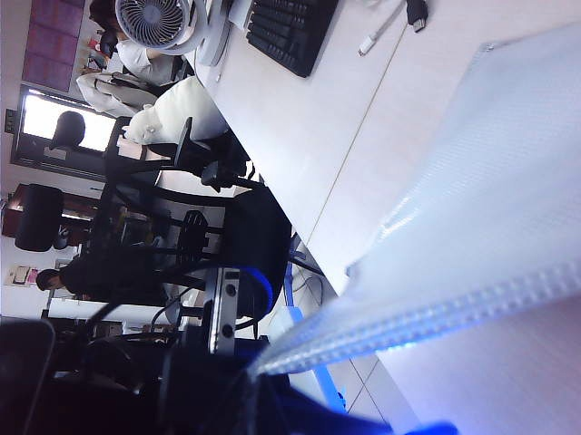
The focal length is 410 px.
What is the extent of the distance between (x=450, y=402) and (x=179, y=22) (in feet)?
3.947

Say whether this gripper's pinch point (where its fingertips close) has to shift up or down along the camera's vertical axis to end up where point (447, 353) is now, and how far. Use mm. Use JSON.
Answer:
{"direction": "down", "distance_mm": 72}

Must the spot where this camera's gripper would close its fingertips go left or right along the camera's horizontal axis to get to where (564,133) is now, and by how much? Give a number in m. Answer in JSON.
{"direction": "right", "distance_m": 0.188}

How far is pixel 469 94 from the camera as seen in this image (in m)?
0.359

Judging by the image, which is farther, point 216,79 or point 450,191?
point 216,79

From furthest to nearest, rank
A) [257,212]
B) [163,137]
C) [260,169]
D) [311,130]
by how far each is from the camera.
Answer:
1. [163,137]
2. [257,212]
3. [260,169]
4. [311,130]

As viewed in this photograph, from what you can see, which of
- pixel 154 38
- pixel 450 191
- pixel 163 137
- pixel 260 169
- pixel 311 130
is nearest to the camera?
pixel 450 191

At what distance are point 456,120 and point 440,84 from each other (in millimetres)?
48

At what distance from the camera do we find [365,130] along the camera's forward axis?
0.489m

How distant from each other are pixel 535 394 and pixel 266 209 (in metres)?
1.333

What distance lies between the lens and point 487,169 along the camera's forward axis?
322 millimetres

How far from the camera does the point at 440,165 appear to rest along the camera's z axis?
1.213 feet

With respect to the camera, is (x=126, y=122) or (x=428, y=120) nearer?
(x=428, y=120)

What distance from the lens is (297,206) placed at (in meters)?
0.608

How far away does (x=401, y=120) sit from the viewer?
1.424 ft

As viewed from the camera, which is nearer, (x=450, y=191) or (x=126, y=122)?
(x=450, y=191)

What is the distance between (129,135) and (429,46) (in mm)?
1958

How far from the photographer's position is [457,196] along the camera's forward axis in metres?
0.341

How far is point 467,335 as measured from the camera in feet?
1.033

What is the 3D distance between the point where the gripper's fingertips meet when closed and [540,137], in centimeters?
28.2

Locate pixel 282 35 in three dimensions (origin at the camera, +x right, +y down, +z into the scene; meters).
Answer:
(-0.022, -0.312, 0.716)

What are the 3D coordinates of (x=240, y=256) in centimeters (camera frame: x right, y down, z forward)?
(-23.0, 16.5, 170.3)

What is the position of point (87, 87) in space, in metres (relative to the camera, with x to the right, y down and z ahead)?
(-1.245, -0.771, 2.482)

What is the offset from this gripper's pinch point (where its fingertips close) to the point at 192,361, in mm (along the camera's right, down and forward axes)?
(-32, 20, 69)

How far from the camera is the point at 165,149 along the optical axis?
2.067m

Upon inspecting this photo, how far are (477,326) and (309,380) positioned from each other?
25.6 centimetres

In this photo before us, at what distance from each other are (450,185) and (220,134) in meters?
1.716
